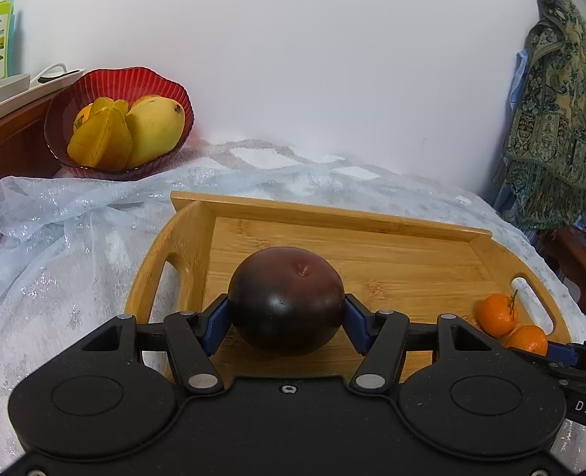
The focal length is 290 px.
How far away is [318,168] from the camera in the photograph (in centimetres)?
42.8

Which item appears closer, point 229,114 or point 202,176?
point 202,176

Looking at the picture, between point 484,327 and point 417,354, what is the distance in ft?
0.261

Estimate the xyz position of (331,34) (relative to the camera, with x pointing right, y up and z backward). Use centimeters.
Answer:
(6.8, 35.1, -40.0)

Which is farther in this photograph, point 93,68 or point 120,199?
point 93,68

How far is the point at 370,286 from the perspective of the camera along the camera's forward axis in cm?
22.2

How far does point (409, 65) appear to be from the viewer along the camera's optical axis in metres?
0.443

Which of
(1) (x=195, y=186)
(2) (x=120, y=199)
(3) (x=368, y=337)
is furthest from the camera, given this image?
(1) (x=195, y=186)

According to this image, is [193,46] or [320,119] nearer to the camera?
[193,46]

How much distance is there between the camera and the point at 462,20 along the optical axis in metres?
0.374

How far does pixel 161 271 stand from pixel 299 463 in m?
0.144

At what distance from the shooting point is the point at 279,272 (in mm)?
132

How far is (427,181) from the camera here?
554mm

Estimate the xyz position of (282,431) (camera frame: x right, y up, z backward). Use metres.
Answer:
(-0.002, -0.038, -0.046)

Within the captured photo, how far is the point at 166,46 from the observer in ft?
1.221

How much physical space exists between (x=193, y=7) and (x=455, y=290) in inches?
21.51

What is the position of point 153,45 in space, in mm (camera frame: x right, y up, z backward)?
(-241, 331, -366)

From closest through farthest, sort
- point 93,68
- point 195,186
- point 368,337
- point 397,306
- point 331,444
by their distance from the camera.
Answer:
point 331,444 → point 368,337 → point 397,306 → point 195,186 → point 93,68

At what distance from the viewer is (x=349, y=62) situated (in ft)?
1.432

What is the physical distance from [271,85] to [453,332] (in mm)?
484

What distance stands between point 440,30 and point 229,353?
622 millimetres

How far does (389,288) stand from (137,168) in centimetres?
29.5

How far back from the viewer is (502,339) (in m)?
0.195
